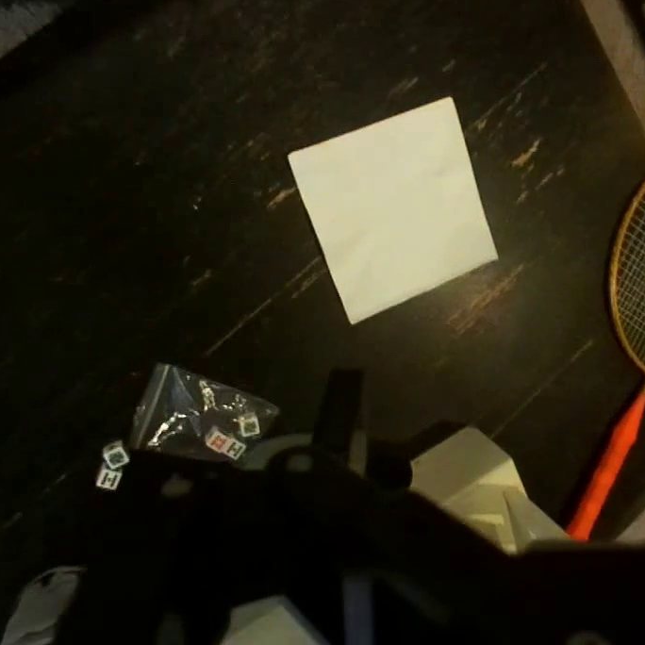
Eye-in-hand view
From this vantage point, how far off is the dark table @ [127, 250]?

58.0 cm.

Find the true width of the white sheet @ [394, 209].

That'd be about 16.8 cm.

